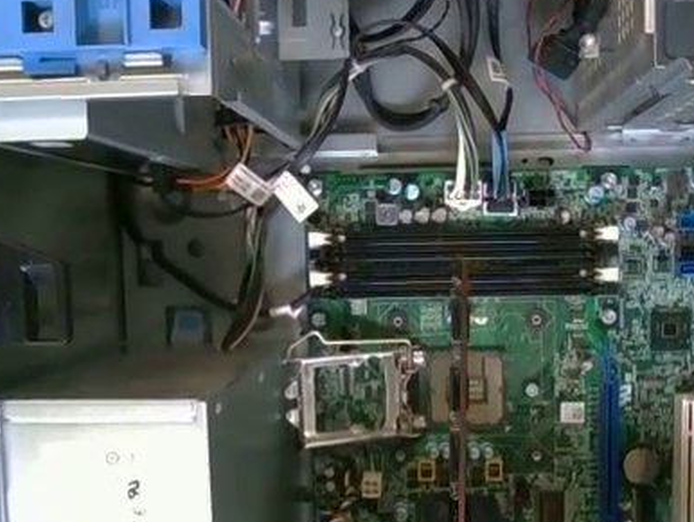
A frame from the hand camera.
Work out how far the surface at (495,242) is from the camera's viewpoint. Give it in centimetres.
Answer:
approx. 36.9 cm
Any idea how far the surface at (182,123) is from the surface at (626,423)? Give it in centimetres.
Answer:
approx. 27.4 cm
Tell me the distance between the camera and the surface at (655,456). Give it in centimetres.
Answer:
approx. 36.0 cm
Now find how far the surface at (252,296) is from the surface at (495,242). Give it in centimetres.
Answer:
approx. 13.2 cm
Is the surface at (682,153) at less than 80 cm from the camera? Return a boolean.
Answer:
true
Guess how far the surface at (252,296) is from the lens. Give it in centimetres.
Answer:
approx. 38.5 cm
